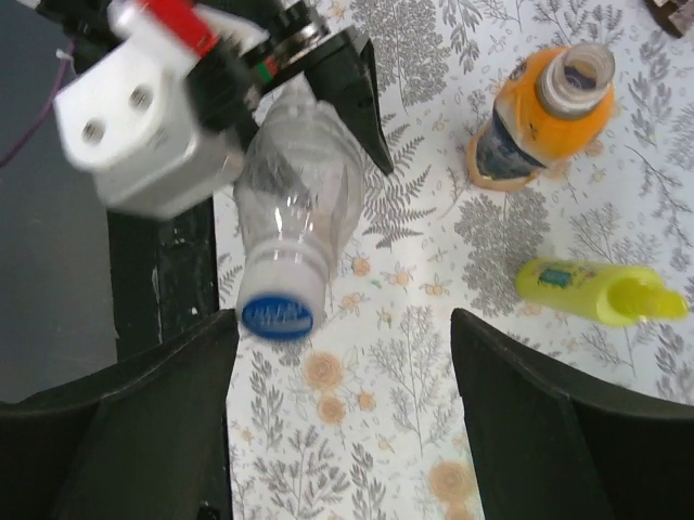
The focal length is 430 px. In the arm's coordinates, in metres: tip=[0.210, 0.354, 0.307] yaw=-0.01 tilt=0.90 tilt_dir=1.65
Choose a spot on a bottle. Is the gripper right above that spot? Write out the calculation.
Bottle: pixel (553, 105)
Spot straight below the gripper: (378, 289)
Gap right in the image ≈ 0.102 m
Gap up in the image ≈ 0.105 m
Image right, in the arm's axes = (cos(yaw), sin(yaw)) = (cos(-0.01), sin(-0.01)) = (1.000, -0.010)
Image up, in the arm's axes = (-sin(yaw), cos(yaw)) = (0.010, 1.000)
Move = gap right × image right + gap up × image up = 0.102 × (1.000, -0.010) + 0.105 × (0.010, 1.000) = (0.103, 0.104) m
New position = tip + move = (0.210, 0.354) + (0.103, 0.104) = (0.313, 0.458) m
Length of the move = √(0.103² + 0.104²) = 0.146 m
Lined up (within 0.02 m)? 0.146 ≥ 0.02, so no
